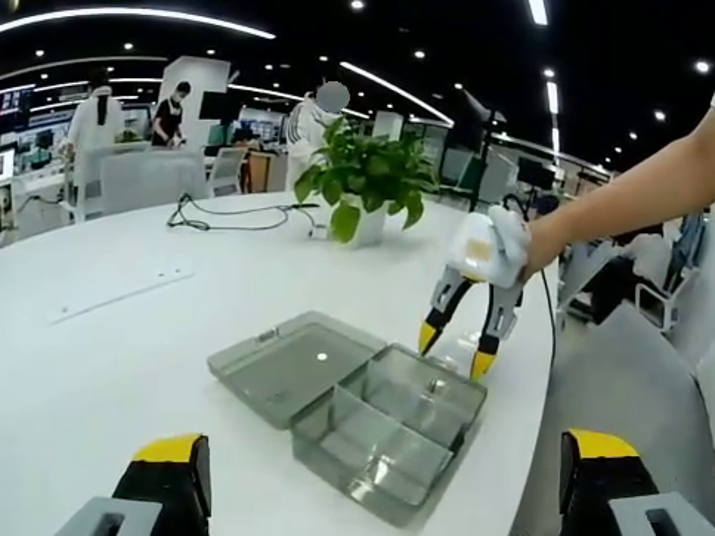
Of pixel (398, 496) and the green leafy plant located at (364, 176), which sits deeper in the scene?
the green leafy plant located at (364, 176)
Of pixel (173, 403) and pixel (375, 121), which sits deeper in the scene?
pixel (375, 121)
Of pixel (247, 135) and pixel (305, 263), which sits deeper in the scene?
pixel (247, 135)
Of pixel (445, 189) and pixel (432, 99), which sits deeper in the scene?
pixel (432, 99)
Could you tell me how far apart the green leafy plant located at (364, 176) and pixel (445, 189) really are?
5.0 feet
